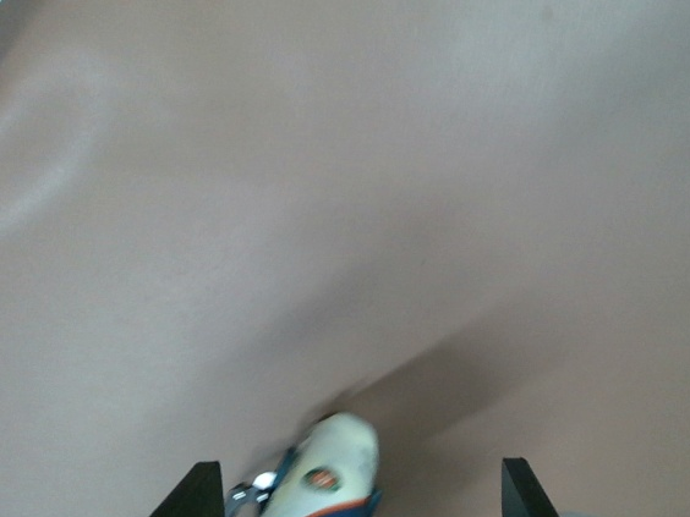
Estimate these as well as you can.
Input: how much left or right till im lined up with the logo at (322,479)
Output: 4.3cm left
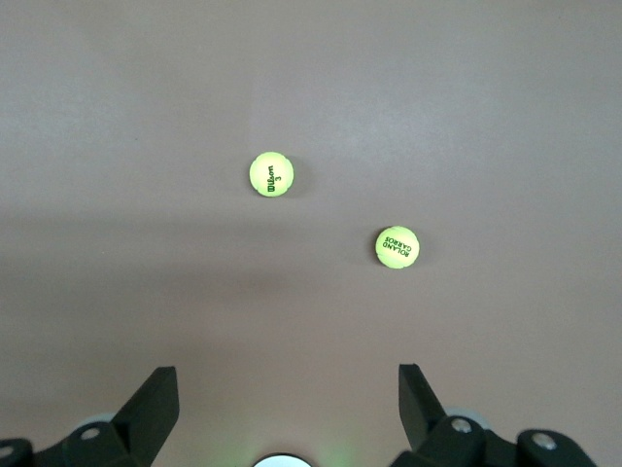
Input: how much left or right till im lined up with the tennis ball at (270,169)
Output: 4.9cm left
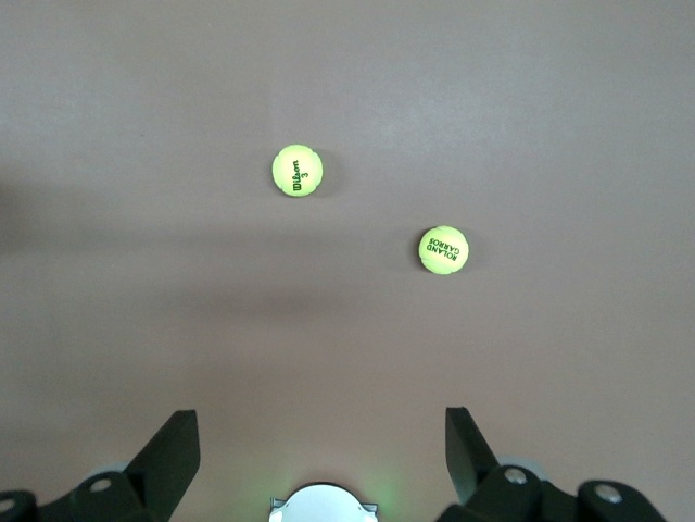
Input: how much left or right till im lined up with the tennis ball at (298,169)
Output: 5.3cm left
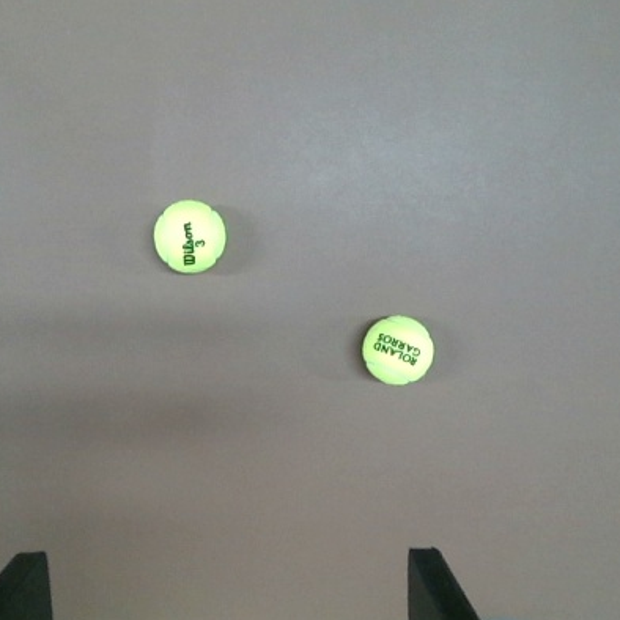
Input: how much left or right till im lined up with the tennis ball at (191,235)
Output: 5.7cm left
